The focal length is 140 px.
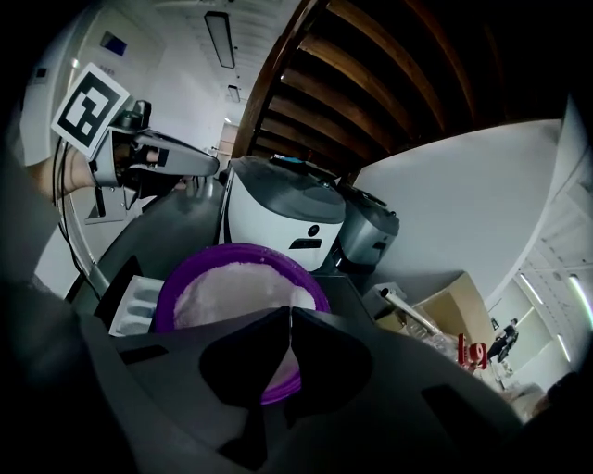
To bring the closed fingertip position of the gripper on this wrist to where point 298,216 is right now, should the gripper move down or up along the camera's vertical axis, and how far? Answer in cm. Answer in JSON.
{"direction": "up", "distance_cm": 13.2}

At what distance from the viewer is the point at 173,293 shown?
0.366 ft

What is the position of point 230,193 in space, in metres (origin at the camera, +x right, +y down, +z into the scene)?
(-0.266, -0.195, 0.548)

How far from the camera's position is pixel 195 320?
0.384ft

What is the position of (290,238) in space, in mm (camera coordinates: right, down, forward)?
(-9, -6, 500)

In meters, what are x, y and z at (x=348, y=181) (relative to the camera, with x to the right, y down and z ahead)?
(0.736, -0.768, 1.697)

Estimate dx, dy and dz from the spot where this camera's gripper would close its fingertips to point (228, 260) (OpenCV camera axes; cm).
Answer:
(-7.7, -2.6, 6.6)

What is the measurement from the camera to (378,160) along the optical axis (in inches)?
48.09

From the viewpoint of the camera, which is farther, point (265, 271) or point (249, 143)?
point (249, 143)

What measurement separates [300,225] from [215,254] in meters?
0.354

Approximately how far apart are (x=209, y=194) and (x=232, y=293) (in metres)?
3.027

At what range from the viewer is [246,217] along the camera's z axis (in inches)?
18.43

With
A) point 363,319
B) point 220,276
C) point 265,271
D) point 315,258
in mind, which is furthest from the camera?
point 315,258

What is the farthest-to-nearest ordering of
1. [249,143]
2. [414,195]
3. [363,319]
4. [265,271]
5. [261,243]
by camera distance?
[249,143] > [414,195] > [261,243] > [363,319] > [265,271]

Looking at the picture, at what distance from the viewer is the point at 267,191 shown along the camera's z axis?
1.365ft

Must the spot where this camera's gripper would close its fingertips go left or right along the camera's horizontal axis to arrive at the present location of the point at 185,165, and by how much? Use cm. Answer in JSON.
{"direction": "left", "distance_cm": 11.3}

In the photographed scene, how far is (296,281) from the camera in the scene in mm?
185

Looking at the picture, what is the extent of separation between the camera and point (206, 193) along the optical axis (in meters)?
2.473

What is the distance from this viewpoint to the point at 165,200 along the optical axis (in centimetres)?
175.1

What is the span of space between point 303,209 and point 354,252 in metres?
0.619

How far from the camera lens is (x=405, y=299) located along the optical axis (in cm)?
81.1

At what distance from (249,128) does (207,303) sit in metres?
1.513

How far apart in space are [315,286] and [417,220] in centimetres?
127.0

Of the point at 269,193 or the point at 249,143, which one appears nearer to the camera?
the point at 269,193

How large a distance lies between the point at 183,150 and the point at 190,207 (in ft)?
7.805

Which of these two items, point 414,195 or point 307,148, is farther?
point 307,148

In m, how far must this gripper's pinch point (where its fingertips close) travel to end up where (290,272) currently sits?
0.082
